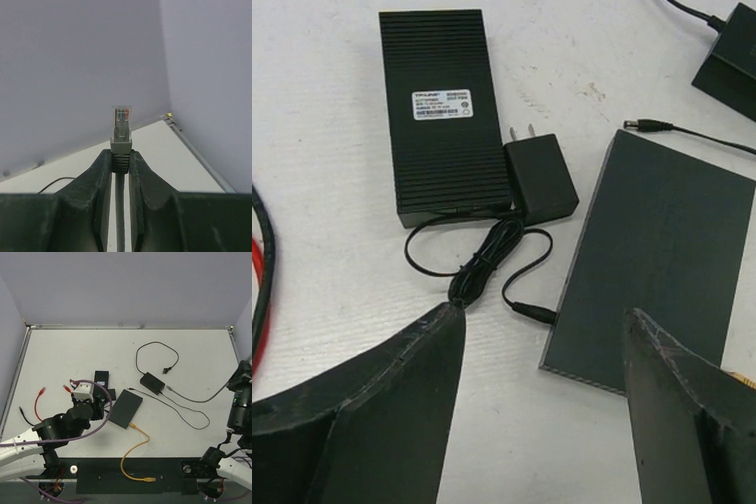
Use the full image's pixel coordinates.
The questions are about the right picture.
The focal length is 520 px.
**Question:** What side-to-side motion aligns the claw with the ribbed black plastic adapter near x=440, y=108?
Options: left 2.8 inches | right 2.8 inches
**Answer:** left 2.8 inches

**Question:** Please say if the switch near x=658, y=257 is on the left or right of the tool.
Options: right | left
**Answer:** right

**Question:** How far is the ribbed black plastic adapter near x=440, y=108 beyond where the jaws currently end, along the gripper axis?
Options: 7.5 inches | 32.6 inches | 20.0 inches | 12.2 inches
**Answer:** 7.5 inches

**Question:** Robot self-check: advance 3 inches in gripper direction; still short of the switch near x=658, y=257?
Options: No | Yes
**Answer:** Yes

